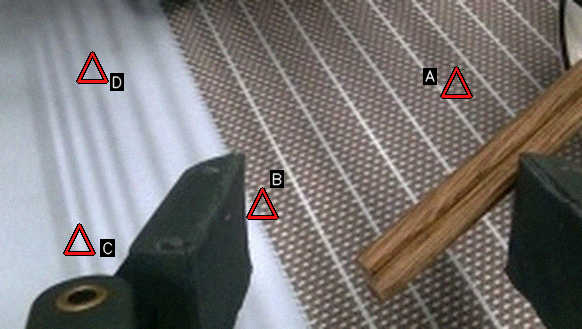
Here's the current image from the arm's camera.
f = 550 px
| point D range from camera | 7.2 in |
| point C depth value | 5.9 in |
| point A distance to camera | 6.3 in |
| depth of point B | 5.8 in |
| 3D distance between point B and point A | 2.7 in |
